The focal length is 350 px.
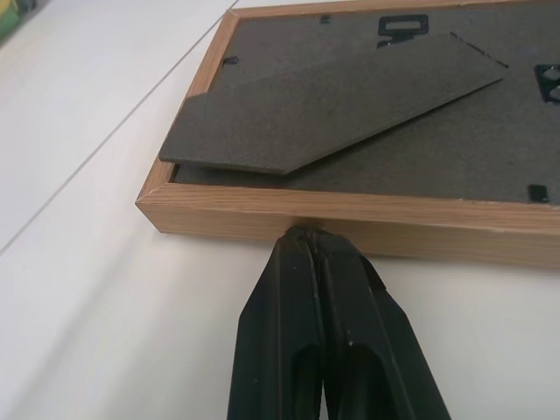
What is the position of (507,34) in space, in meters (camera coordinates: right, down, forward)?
(0.086, -0.068, 0.132)

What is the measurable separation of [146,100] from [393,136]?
0.153 meters

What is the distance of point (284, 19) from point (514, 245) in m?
0.141

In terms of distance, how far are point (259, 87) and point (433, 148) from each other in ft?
0.204

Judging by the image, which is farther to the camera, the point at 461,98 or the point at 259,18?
the point at 259,18

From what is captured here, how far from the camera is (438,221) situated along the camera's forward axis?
0.301ft

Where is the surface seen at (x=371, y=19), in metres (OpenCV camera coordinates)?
(0.041, -0.087, 0.158)

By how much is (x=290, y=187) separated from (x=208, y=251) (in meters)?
0.045

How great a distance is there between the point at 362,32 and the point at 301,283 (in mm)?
131

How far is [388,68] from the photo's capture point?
125 mm

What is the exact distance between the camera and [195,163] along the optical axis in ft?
0.352

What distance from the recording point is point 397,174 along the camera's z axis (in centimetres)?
10.2

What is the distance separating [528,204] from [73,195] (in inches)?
7.24

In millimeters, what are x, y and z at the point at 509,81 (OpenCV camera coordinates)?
(78, -44, 118)

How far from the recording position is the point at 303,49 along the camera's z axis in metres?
0.154

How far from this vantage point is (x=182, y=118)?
4.69 inches

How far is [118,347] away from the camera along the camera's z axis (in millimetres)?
120

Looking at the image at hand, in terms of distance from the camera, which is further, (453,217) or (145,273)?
(145,273)

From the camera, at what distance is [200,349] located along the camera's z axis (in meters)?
0.113

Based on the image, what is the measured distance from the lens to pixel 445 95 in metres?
0.114

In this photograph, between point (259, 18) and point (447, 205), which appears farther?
point (259, 18)
